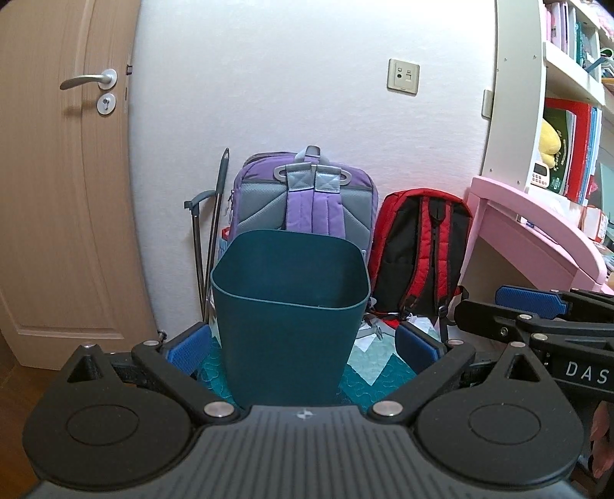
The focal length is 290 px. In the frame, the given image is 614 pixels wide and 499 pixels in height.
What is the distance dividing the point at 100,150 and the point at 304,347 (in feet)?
2.150

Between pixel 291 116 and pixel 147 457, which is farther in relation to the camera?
pixel 291 116

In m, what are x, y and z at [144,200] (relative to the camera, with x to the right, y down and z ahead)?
(-0.460, -0.156, 0.731)

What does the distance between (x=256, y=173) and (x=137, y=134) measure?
410 millimetres

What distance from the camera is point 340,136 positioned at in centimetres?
67.5

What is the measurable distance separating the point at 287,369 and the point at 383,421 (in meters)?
0.378

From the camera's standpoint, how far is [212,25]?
0.524m

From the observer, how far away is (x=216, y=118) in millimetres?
644

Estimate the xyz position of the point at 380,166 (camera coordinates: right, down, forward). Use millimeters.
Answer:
(201, -231, 710)

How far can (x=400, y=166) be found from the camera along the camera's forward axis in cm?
71.0

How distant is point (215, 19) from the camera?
1.690 ft

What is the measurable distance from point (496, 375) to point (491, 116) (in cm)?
85.7

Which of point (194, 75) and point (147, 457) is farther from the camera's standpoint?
point (194, 75)

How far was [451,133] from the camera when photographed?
2.168 feet

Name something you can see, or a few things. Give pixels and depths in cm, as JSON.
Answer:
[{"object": "teal quilted mat", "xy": [378, 378], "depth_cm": 58.7}, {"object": "dark teal plastic waste bin", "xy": [289, 318], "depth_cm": 34.8}]

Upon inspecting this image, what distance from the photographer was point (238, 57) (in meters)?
0.572

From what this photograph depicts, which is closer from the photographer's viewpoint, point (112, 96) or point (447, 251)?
point (112, 96)

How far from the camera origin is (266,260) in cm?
55.6
